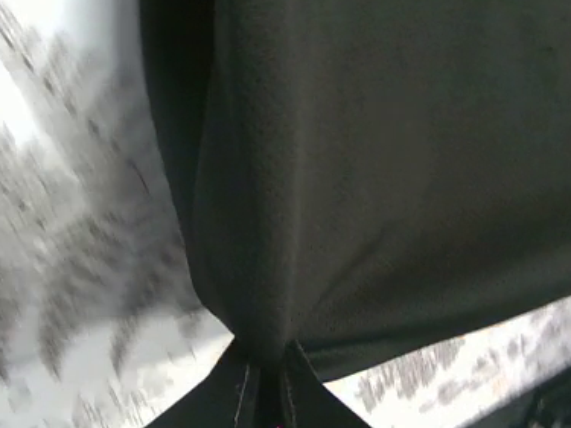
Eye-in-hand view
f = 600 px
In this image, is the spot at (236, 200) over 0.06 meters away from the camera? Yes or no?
Yes.
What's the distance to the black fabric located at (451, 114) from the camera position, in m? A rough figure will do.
0.18 meters.
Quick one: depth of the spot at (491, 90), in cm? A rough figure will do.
19 centimeters.
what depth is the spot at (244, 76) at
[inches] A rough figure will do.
4 inches.
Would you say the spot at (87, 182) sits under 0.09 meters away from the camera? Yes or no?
No.
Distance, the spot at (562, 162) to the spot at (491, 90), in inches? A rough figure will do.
2 inches.
